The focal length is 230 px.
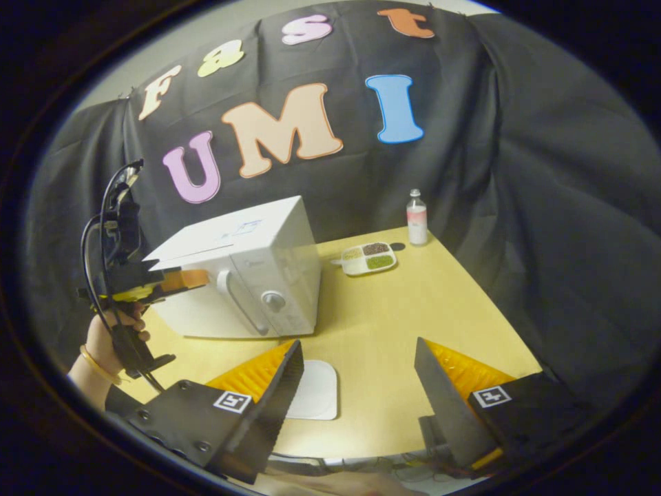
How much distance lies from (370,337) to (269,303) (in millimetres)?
209

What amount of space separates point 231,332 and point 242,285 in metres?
0.186

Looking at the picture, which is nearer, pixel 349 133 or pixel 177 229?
pixel 349 133

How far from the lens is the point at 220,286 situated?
0.340m

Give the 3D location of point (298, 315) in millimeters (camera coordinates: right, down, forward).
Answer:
(-64, 147, 401)

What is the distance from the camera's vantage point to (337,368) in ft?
1.143

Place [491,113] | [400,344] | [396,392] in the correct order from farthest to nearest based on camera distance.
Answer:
[491,113] → [400,344] → [396,392]

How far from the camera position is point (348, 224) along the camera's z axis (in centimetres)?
77.8

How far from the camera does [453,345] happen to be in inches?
12.34

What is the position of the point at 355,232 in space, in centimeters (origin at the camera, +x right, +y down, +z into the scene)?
(9.1, -6.4, 79.4)

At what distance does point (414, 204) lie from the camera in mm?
592

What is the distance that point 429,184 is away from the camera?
0.676m

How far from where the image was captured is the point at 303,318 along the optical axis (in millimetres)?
408

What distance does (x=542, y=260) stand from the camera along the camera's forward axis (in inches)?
19.54

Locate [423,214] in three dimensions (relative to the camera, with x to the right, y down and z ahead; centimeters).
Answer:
(27.1, -11.3, 59.5)

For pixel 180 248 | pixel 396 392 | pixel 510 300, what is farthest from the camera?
pixel 510 300

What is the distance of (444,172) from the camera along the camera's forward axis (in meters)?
0.659

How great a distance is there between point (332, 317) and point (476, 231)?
2.308 ft

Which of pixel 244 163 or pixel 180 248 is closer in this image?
pixel 180 248

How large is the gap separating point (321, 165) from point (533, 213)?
0.755 m

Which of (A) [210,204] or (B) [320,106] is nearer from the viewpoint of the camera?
(B) [320,106]

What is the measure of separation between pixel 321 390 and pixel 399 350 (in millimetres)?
165

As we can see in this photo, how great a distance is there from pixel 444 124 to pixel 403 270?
0.584 meters
